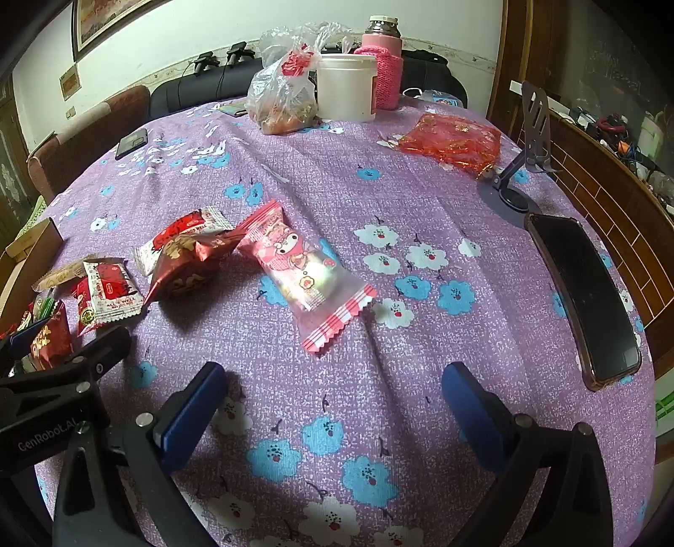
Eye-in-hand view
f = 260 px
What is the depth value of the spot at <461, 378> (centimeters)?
9 centimeters
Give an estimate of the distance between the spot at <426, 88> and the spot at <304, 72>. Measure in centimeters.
123 centimeters
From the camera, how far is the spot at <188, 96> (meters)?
1.00 meters
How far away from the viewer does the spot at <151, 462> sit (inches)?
2 inches
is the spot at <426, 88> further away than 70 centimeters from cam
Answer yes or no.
Yes
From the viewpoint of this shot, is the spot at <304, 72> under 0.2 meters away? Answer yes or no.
No
